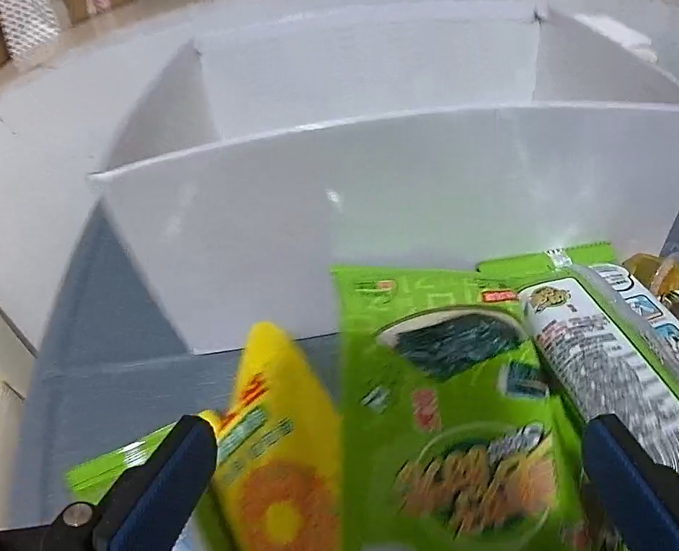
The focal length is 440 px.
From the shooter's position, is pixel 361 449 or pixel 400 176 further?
pixel 400 176

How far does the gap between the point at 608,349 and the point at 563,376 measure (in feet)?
0.067

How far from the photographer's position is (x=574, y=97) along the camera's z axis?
0.284m

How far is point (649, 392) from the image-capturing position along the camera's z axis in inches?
4.65

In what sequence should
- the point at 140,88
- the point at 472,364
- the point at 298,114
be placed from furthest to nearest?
1. the point at 140,88
2. the point at 298,114
3. the point at 472,364

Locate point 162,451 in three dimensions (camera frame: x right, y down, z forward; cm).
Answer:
(-4.2, 4.0, 9.2)

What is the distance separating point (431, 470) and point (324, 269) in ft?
0.344

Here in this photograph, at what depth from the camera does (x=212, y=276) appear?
0.193 meters

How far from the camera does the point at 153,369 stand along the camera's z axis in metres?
0.235

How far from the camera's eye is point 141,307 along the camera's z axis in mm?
271

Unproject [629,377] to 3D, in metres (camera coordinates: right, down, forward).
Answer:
(0.099, 0.035, 0.126)

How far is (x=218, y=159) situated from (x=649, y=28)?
0.627 metres

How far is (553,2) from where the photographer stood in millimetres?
417

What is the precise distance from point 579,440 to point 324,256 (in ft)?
0.413

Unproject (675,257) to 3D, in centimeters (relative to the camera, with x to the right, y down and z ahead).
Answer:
(18.3, -1.2, 19.3)

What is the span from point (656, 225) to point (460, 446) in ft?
0.606

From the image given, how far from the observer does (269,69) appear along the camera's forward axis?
1.046 feet

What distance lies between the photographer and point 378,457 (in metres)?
0.122

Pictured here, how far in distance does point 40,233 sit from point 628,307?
26.43 inches

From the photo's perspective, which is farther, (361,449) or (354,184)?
(354,184)

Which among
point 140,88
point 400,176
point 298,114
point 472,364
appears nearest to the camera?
point 472,364

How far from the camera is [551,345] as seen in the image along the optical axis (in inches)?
6.05
